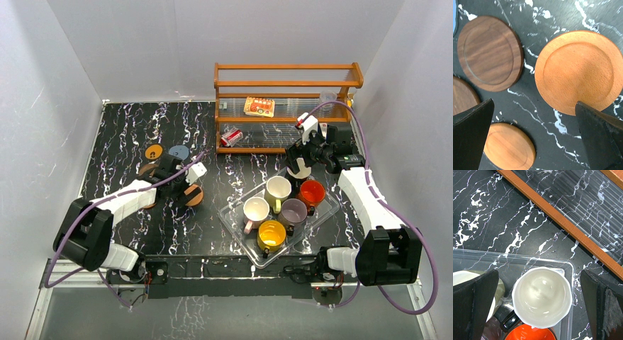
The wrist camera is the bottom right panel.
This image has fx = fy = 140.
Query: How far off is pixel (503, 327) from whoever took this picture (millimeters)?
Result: About 203 mm from the camera.
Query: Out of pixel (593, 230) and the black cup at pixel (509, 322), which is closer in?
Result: The black cup at pixel (509, 322) is nearer the lens.
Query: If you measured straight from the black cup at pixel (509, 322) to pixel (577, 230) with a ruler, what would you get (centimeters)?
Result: My estimate is 21.5 cm.
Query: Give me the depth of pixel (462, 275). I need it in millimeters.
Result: I'd say 196 mm.
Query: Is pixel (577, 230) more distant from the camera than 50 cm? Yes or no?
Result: no
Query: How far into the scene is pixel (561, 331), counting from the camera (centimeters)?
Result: It's 29.2 cm away.
